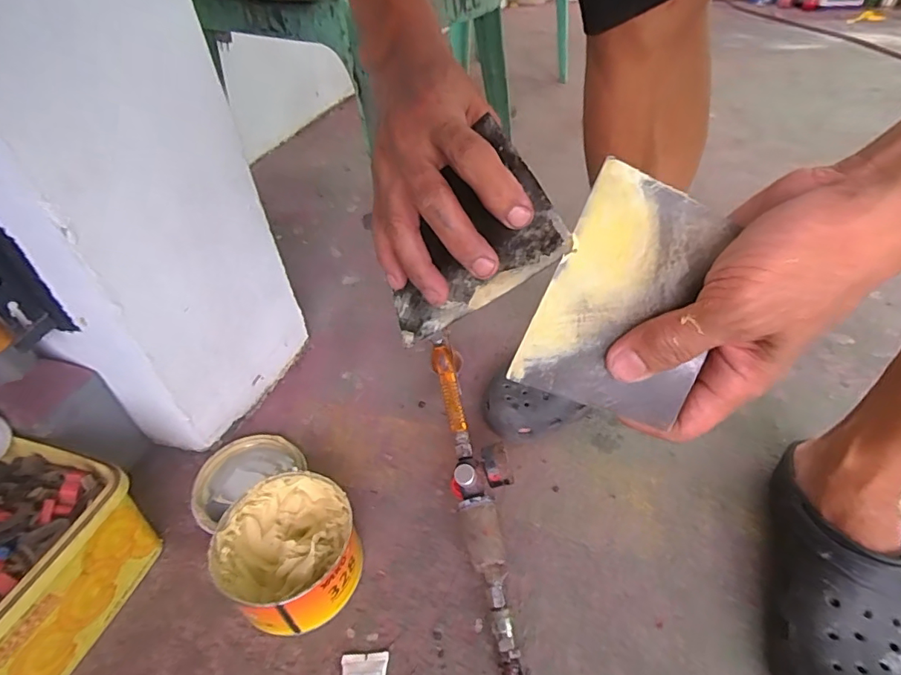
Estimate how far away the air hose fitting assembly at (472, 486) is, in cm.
47.7
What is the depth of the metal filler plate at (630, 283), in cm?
25.1
